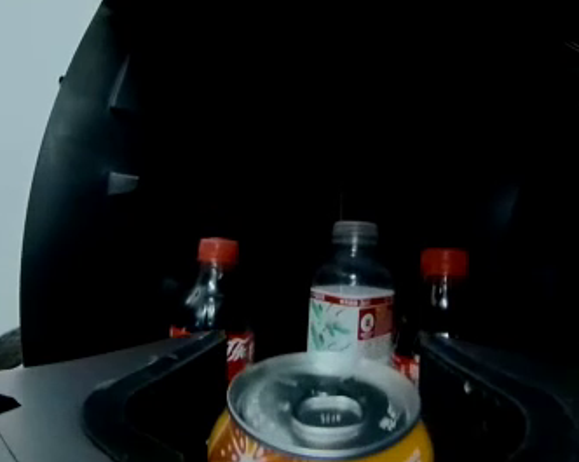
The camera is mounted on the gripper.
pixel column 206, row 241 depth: 17.9 centimetres
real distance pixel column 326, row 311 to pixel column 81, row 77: 25.0 centimetres
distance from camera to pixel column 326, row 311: 19.2 centimetres
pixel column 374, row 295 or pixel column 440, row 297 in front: pixel column 440, row 297
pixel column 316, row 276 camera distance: 21.3 centimetres
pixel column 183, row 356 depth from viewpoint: 6.9 centimetres
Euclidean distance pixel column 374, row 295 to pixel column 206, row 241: 12.4 centimetres
